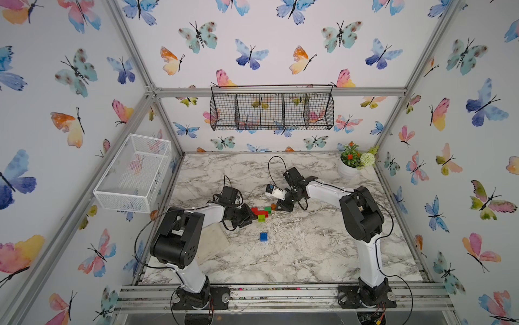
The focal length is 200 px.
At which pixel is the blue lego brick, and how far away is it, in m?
(264, 236), 0.895 m
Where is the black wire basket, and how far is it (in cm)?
(245, 106), 99.2 cm
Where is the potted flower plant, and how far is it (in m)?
(351, 162), 1.007 m
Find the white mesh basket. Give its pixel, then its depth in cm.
(136, 173), 88.5 cm
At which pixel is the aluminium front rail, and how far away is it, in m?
(129, 299), 0.764 m
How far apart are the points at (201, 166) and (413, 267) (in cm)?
111.4
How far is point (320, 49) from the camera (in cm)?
83.7
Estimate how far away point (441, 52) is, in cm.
79.9
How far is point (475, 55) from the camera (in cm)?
65.7
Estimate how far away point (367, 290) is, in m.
0.66
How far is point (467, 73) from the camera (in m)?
0.69
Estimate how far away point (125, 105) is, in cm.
81.6
